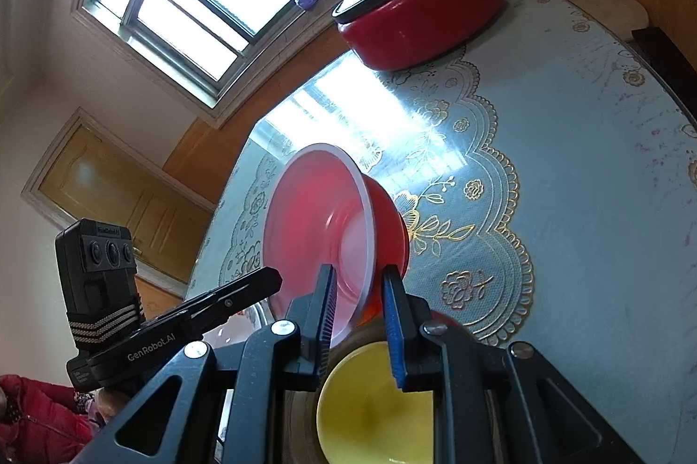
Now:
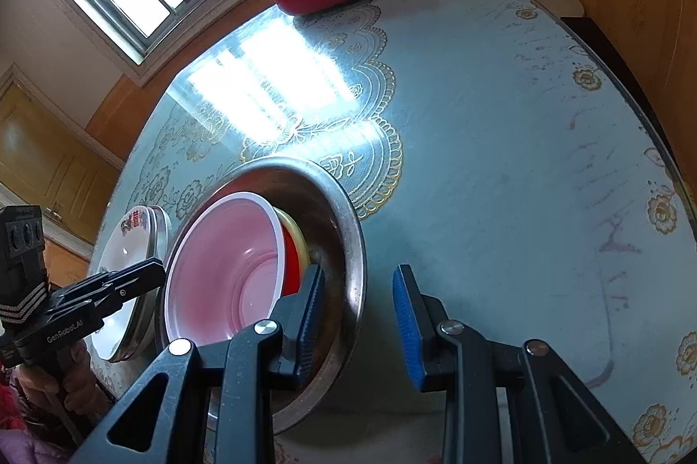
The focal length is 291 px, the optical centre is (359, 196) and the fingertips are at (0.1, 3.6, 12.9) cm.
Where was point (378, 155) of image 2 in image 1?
[509, 276]
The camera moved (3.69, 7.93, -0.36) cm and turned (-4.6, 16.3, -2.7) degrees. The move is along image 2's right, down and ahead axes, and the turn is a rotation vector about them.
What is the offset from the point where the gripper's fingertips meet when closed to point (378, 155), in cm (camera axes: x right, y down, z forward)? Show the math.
Match in image 1: (509, 276)
Lens distortion: too large to triangulate
Depth ≈ 22.1 cm
Right of the camera = (x − centre x) × depth ÷ focal length = (378 − 359) × 22.1 ÷ 291 = 1.4 cm
Down from the camera = (y − centre y) × depth ÷ focal length = (155 − 196) × 22.1 ÷ 291 = -3.1 cm
Offset = (right, down, depth) − fingertips = (1.4, -3.1, 22.1) − (0.1, 3.6, 12.9) = (1.3, -6.7, 9.2) cm
Would the fingertips close on that exact spot? no
